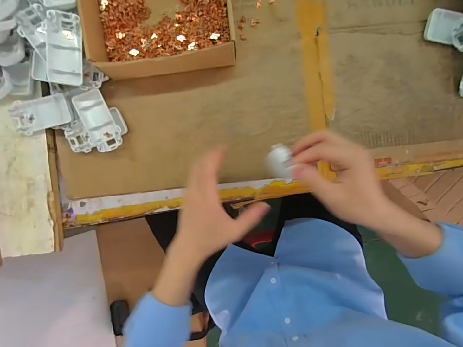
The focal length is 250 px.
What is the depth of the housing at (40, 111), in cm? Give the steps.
Opposite edges: (13, 121), (69, 103)
True size ≈ 9.5 cm
Apparent size = √((69 − 13)² + (121 − 103)²) = 59 px
Distance from the camera = focal length × true size / apparent size = 250 × 9.5 / 59 = 40.3 cm
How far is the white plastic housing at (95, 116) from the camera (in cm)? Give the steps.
Opposite edges: (85, 91), (114, 149)
True size ≈ 10.7 cm
Apparent size = √((114 − 85)² + (149 − 91)²) = 65 px
Distance from the camera = focal length × true size / apparent size = 250 × 10.7 / 65 = 41.2 cm
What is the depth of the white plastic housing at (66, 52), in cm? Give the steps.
Opposite edges: (62, 11), (64, 85)
True size ≈ 10.9 cm
Apparent size = √((64 − 62)² + (85 − 11)²) = 74 px
Distance from the camera = focal length × true size / apparent size = 250 × 10.9 / 74 = 36.8 cm
